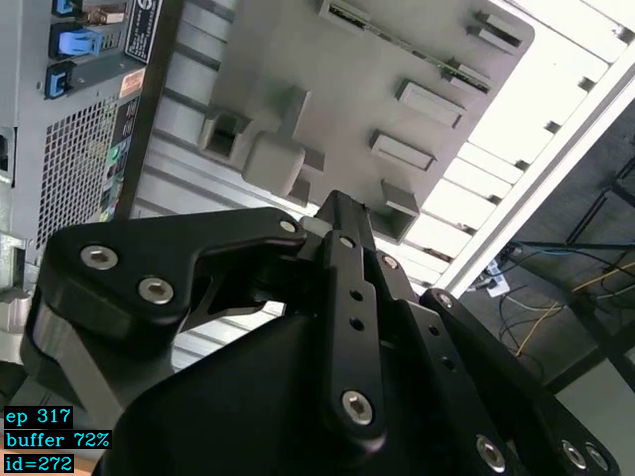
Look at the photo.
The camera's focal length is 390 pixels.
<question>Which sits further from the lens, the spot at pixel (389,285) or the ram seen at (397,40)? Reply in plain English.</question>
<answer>The ram seen at (397,40) is farther.</answer>
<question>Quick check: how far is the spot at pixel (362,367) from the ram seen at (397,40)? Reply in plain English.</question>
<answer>It comes to 29.2 centimeters.</answer>
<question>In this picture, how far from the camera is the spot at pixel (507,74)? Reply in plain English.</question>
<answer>That's 31.3 centimeters.</answer>
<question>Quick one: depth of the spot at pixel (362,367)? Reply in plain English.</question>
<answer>I'd say 7.4 centimeters.</answer>
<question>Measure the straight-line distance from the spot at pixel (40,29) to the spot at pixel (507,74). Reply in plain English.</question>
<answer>That's roughly 31.2 centimeters.</answer>
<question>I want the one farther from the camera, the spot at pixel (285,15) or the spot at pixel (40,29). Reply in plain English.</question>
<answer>The spot at pixel (285,15) lies farther out.</answer>
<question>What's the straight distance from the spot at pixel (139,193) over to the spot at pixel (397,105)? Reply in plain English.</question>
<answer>Just about 26.1 centimeters.</answer>
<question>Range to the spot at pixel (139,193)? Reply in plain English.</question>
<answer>That's 39.2 centimeters.</answer>
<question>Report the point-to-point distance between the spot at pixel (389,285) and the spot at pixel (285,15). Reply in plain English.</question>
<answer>Roughly 26.2 centimeters.</answer>
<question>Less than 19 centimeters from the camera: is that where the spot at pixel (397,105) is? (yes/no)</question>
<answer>No</answer>
